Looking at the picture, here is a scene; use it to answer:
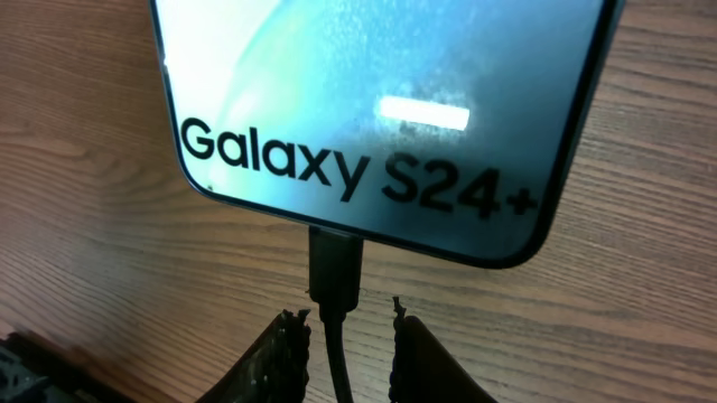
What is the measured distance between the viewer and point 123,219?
1.055 ft

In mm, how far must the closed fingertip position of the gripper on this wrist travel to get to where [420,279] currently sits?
149

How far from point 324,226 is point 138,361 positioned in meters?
0.338

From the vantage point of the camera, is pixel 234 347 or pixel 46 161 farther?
pixel 46 161

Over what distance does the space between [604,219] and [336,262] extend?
0.189 metres

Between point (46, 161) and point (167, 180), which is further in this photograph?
point (46, 161)

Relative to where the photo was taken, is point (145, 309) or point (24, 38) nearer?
point (145, 309)

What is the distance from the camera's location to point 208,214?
0.291 metres

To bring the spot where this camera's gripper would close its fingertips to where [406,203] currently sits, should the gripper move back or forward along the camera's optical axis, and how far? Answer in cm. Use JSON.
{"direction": "back", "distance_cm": 3.2}

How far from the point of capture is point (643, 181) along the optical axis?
19.7 centimetres

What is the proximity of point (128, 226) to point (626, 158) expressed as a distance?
0.374 meters

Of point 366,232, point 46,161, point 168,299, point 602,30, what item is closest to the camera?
point 602,30

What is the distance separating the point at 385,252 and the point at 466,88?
0.198 meters

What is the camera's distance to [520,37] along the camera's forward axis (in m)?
0.048

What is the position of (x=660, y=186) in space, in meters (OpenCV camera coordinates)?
(0.165, -0.007, 0.194)

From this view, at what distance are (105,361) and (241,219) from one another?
0.201m

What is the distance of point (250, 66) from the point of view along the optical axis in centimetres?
6.3

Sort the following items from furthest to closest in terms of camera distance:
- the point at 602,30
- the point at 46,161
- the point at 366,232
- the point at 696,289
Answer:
the point at 46,161 > the point at 696,289 > the point at 366,232 > the point at 602,30

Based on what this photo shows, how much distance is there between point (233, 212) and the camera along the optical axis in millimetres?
283

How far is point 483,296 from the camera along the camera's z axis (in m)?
0.224

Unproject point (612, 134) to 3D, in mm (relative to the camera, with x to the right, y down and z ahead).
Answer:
(143, -36, 201)

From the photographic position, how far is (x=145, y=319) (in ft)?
1.033

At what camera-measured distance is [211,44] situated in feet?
0.210

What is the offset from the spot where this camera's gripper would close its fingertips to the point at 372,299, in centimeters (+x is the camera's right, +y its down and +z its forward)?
(1.2, 3.3, 15.3)

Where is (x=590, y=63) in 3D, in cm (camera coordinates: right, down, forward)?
(3.0, -1.7, 4.6)

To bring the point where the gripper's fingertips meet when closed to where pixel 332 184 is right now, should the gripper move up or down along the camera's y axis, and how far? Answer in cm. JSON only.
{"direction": "up", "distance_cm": 3.8}
